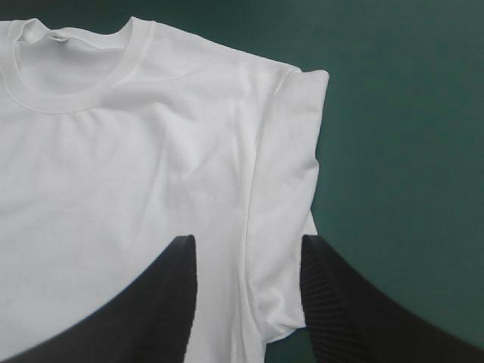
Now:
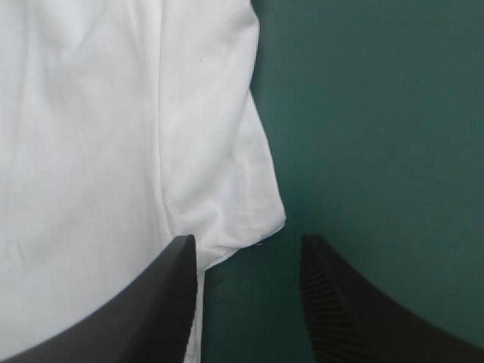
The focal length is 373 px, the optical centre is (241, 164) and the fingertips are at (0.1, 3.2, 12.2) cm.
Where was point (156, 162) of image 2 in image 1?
[242, 253]
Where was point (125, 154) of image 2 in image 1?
[218, 246]
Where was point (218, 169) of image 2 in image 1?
[285, 264]
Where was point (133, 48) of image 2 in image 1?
[233, 175]
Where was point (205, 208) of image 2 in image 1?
[272, 292]
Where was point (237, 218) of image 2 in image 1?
[296, 304]
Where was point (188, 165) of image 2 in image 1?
[265, 257]
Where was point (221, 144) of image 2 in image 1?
[288, 243]
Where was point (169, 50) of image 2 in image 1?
[259, 178]
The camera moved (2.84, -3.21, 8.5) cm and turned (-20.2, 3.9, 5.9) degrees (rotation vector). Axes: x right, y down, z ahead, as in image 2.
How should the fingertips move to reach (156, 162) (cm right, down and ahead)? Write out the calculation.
Same point in image 1: (242, 253)
Lens distortion: small
With the camera's turn undone = (242, 253) rotated by (20.2, -3.9, -5.9) degrees = (219, 121)
Disparity in x = 219 - 156 = 63 px
Pixels from centre = 219 - 241 = -22 px
Depth = (focal length × move right - pixels from centre × move ahead) / disparity = (373 × 2.84 - (-22) × 8.5) / 63 = (1059.32 - (-187)) / 63 = 1246.32 / 63 = 19.8 cm
Right of the camera = (x - centre x) × depth / focal length = (156 - 241) × 19.8 / 373 = -4.5 cm
Down from the camera = (y - centre y) × depth / focal length = (162 - 164) × 19.8 / 373 = -0.1 cm
Offset = (right, down, depth) - fingertips = (-4.5, -0.1, 19.8) - (0.1, 3.2, 12.2) = (-4.6, -3.3, 7.6) cm
Between the fingers? no
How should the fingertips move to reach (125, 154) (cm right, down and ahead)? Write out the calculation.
Same point in image 1: (218, 246)
Lens distortion: small
With the camera's turn undone = (218, 246) rotated by (20.2, -3.9, -5.9) degrees = (194, 116)
Disparity in x = 194 - 125 = 69 px
Pixels from centre = 194 - 241 = -47 px
Depth = (focal length × move right - pixels from centre × move ahead) / disparity = (373 × 2.84 - (-47) × 8.5) / 69 = (1059.32 - (-399.5)) / 69 = 1458.82 / 69 = 21.1 cm
Right of the camera = (x - centre x) × depth / focal length = (125 - 241) × 21.1 / 373 = -6.6 cm
Down from the camera = (y - centre y) × depth / focal length = (154 - 164) × 21.1 / 373 = -0.6 cm
Offset = (right, down, depth) - fingertips = (-6.6, -0.6, 21.1) - (0.1, 3.2, 12.2) = (-6.7, -3.8, 8.9) cm
Between the fingers? no
